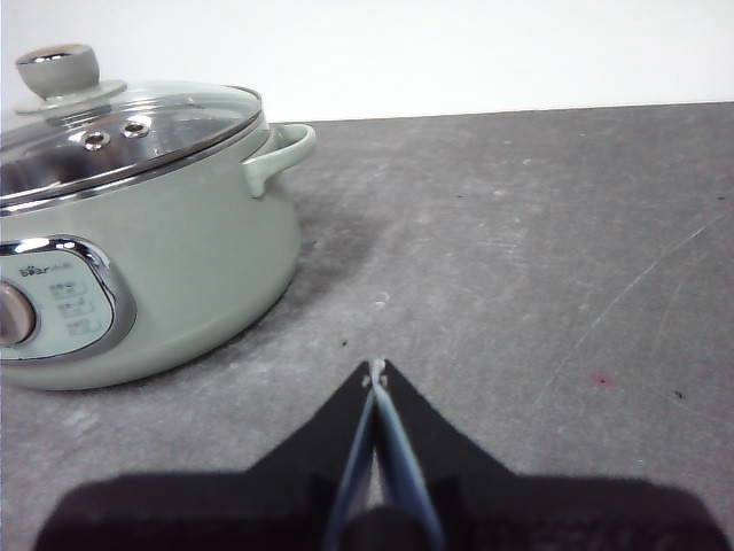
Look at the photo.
> How far off is point [586, 467] from whoever took this picture?
24.6 centimeters
> Estimate the distance from the camera to point [483, 491].
5.6 centimeters
> between point [137, 55] and point [562, 38] which is further from camera
Point [137, 55]
> Depth of point [59, 101] from the viewer?
32.0 centimeters
> Is distance camera to point [319, 127] smaller than 35 centimeters?
No
